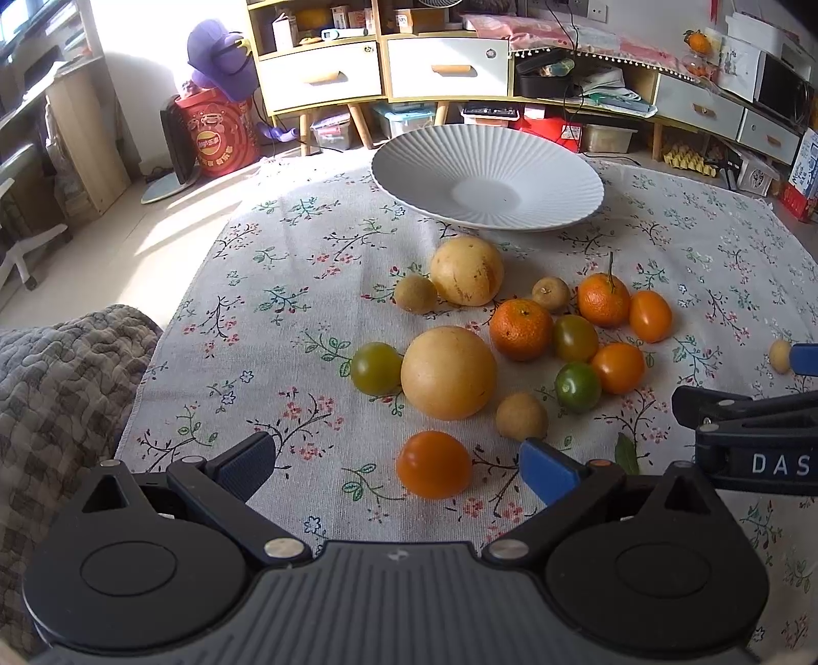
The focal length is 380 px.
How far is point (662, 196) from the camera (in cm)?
33.8
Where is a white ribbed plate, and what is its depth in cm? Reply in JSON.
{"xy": [478, 176], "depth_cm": 34.6}
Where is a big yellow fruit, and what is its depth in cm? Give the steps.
Location: (450, 368)
Opposite edges: (401, 373), (496, 373)
Size in the image = 496 - 401 = 95 px
Physical size ≈ 4.8 cm
Depth = focal length × physical size / size in the image = 380 × 4.8 / 95 = 19.2 cm
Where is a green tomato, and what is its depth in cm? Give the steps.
Location: (376, 363)
Opposite edges: (373, 395), (378, 342)
Size in the image = √((378 - 373)² + (395 - 342)²) = 53 px
Physical size ≈ 2.8 cm
Depth = focal length × physical size / size in the image = 380 × 2.8 / 53 = 20.1 cm
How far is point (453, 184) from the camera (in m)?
0.337
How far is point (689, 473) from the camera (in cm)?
7.2
